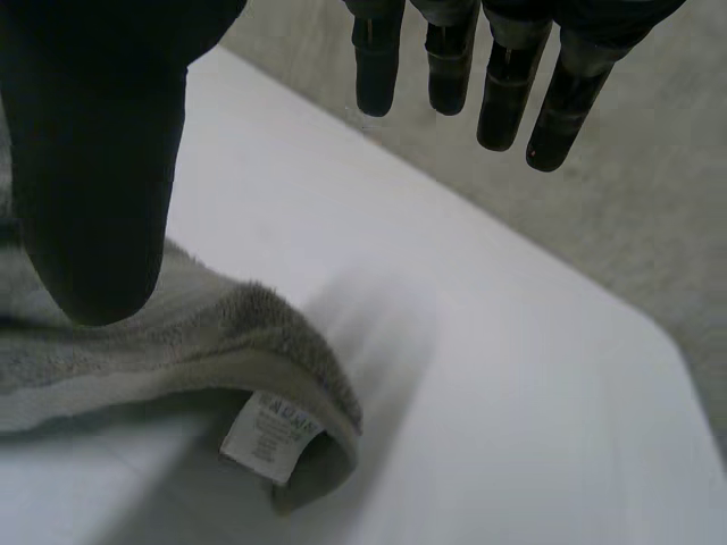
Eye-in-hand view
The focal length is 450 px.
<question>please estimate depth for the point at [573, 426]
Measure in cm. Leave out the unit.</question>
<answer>35.1</answer>
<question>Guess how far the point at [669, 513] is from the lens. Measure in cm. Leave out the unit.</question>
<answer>32.5</answer>
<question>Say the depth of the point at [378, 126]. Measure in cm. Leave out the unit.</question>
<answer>65.2</answer>
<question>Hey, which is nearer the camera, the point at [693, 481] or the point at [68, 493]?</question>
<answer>point at [68, 493]</answer>
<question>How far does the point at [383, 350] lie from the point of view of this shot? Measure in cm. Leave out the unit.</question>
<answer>32.4</answer>
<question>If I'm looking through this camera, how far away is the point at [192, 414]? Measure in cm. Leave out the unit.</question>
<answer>22.6</answer>
